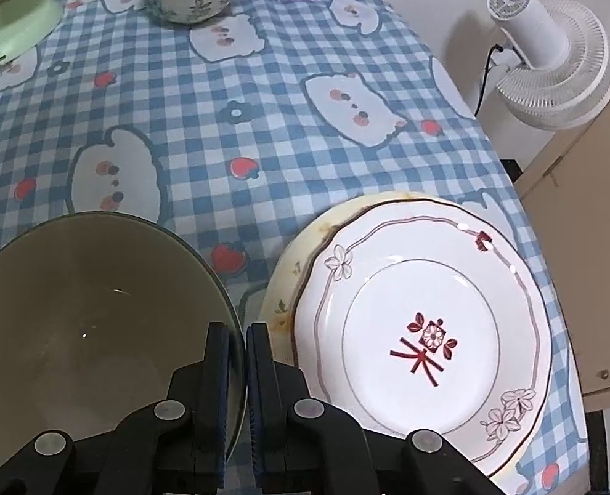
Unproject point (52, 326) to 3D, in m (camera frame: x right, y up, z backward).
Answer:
(-0.114, -0.038, -0.143)

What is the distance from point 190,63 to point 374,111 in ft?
0.620

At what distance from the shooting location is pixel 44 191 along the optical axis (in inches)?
9.86

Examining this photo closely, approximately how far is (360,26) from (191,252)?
0.401 meters

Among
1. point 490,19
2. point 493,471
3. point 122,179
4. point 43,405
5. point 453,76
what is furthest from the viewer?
point 453,76

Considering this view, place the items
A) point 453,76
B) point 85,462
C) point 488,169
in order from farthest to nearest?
point 453,76 → point 488,169 → point 85,462

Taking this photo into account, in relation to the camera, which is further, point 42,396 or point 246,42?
point 246,42

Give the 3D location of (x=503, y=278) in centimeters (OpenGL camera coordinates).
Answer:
(13.8, -2.1, -23.5)

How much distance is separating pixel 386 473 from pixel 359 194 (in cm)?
24.3

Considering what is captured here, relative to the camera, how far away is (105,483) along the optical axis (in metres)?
0.052

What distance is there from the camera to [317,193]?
288 mm

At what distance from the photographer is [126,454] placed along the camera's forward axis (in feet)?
0.199

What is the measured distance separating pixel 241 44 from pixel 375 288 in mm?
292

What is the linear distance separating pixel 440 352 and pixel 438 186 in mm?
151

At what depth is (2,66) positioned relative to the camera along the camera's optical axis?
0.304m

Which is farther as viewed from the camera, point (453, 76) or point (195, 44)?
point (453, 76)

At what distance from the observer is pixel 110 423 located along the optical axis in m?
0.140

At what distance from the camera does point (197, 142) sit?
0.967ft

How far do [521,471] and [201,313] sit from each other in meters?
0.275

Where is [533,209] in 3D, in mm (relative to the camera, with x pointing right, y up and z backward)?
(874, 133, -1246)

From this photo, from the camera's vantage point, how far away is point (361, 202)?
9.69 inches

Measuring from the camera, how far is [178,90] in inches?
12.51
